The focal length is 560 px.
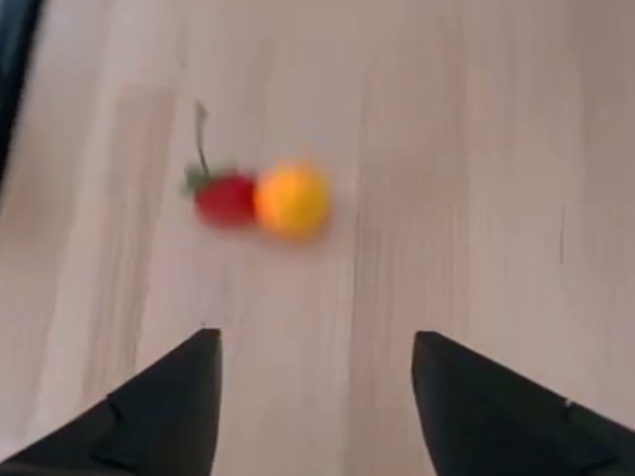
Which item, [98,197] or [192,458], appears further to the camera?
[98,197]

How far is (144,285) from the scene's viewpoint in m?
0.25

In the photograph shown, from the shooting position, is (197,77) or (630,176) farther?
(197,77)

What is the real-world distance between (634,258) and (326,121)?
140 millimetres

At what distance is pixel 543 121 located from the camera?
0.821ft

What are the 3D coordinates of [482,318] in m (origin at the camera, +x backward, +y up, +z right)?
(-0.226, -0.032, 0.065)

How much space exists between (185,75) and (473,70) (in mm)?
141

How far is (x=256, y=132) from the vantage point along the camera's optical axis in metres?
0.27

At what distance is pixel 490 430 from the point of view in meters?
0.08

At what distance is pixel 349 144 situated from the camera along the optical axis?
0.26m

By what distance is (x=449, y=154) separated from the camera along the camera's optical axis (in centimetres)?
25.1

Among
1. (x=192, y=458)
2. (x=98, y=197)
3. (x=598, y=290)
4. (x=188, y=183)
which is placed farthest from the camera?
(x=98, y=197)

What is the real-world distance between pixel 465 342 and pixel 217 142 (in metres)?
0.15

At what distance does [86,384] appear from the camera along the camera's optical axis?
238 mm

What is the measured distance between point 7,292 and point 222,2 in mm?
187

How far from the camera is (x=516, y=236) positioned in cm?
23.6

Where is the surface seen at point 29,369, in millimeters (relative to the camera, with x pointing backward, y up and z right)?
(-245, -61, -134)

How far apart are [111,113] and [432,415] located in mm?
246

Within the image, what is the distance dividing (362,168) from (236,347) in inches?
3.84

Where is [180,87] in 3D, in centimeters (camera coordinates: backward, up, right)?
(-28.3, 7.7, -7.1)

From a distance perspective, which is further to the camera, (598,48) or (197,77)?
(197,77)

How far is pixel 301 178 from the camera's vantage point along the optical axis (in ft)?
0.75

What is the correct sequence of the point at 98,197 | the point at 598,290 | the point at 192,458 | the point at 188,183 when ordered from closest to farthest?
1. the point at 192,458
2. the point at 598,290
3. the point at 188,183
4. the point at 98,197
